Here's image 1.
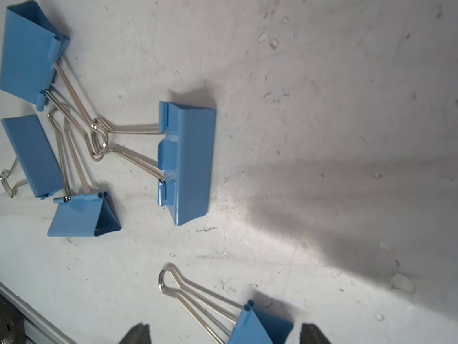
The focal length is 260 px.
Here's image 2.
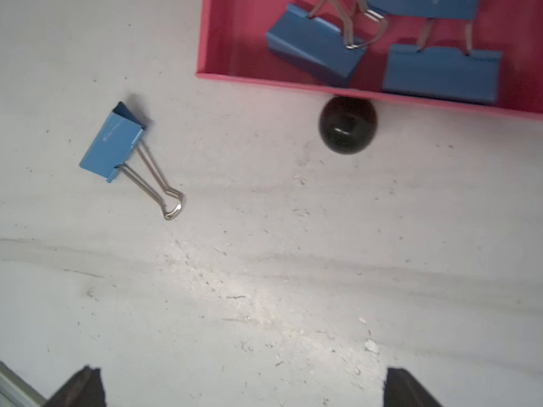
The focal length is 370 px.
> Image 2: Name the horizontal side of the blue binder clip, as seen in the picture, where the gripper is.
left
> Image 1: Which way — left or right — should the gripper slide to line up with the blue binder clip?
left
